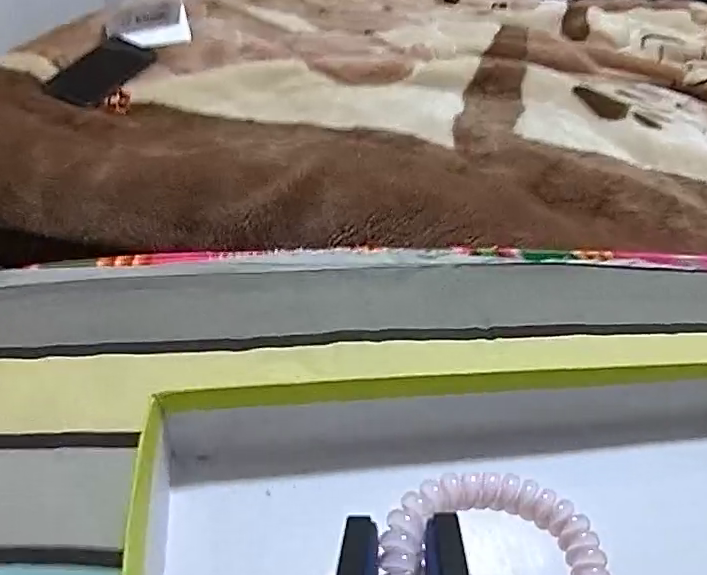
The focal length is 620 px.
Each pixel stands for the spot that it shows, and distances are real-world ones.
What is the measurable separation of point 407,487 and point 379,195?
0.309 meters

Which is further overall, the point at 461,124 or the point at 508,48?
the point at 508,48

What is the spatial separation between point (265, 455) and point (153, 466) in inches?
1.70

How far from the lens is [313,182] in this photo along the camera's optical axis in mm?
496

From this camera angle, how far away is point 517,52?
2.825 ft

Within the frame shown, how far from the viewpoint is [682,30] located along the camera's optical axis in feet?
3.630

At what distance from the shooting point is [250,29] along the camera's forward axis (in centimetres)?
85.2

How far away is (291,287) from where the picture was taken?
0.971ft

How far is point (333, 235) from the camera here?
1.552 ft

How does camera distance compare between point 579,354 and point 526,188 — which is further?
point 526,188

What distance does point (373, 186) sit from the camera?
490 mm

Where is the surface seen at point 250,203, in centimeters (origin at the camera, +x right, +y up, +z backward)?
(-8.3, 6.9, -49.1)

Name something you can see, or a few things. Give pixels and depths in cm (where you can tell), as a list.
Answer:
- lime-green tray (140, 488): 17.0 cm
- pale pink spiral hair tie (565, 539)
- brown blanket (406, 128): 63.2 cm

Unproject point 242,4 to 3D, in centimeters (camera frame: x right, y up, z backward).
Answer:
(-18.6, 47.1, -93.1)

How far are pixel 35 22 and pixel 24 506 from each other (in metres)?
1.704

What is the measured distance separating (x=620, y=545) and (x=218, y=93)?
2.072 ft

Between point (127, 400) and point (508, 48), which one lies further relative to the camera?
point (508, 48)

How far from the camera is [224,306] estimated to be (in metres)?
0.284
